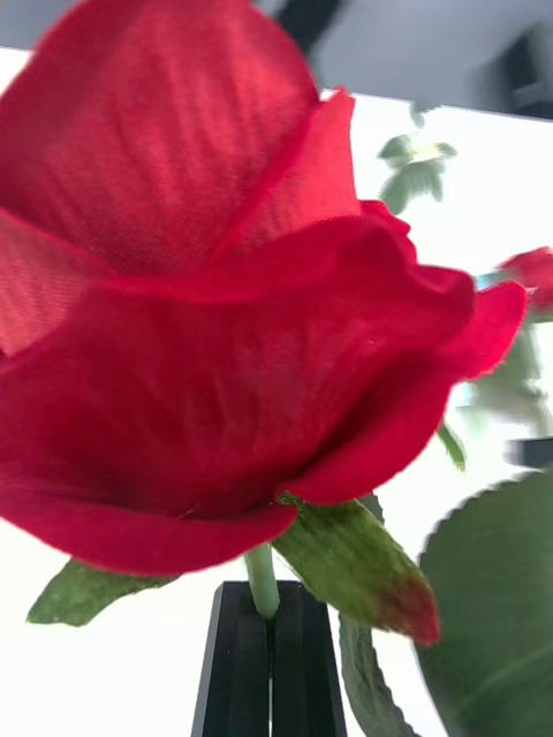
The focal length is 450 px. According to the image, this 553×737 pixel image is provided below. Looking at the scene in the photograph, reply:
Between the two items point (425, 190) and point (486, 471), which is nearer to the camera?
point (486, 471)

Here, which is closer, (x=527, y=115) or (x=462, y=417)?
(x=462, y=417)

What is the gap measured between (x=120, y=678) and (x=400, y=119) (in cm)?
51.0

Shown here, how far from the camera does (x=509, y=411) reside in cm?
42.2

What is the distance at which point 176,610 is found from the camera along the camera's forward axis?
262 mm

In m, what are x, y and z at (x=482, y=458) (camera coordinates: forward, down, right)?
(0.393, 0.079, 0.182)

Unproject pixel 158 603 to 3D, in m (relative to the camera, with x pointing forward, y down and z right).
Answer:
(0.258, 0.136, -0.066)

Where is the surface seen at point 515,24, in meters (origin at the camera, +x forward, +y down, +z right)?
(2.155, -1.661, 1.164)

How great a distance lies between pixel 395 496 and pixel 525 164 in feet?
1.436

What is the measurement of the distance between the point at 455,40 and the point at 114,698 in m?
2.467

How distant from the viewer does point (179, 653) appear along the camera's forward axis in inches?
10.13

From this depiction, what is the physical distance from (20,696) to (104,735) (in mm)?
49

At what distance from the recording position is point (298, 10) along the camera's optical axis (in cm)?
155.9

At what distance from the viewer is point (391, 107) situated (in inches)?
17.56

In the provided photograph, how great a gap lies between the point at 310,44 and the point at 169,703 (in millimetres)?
1857

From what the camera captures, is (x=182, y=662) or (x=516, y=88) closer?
(x=182, y=662)

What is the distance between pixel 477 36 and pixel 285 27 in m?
1.048

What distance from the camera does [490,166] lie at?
1.630ft

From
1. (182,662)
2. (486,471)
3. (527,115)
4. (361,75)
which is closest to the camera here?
(182,662)

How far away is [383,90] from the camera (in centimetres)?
165.9

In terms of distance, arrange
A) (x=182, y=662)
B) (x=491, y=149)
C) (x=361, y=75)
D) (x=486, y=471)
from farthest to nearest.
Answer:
(x=361, y=75)
(x=491, y=149)
(x=486, y=471)
(x=182, y=662)

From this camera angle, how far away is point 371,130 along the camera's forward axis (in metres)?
0.426

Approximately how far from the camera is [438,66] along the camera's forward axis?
72.05 inches
